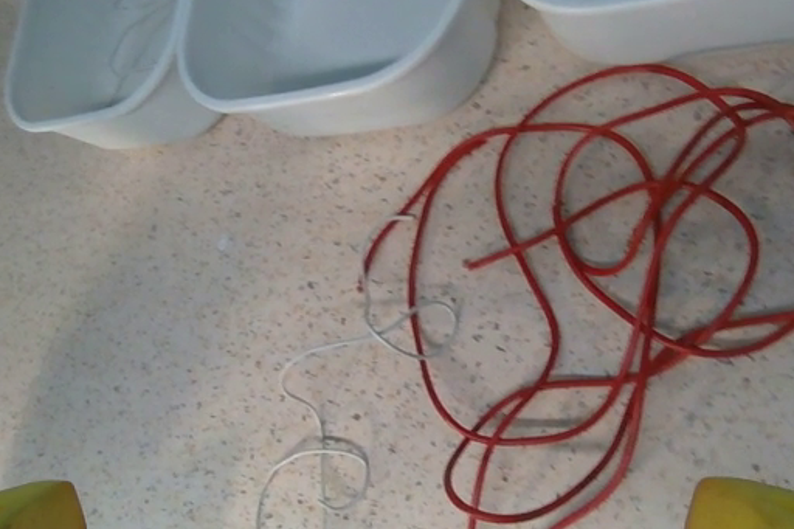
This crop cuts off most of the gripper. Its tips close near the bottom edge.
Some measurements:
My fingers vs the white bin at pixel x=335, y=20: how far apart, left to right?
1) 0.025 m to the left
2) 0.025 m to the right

1) 0.025 m to the left

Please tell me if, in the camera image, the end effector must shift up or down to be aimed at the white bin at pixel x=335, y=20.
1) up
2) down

1) up

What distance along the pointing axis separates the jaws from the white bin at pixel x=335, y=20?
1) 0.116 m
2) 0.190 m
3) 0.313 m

3) 0.313 m

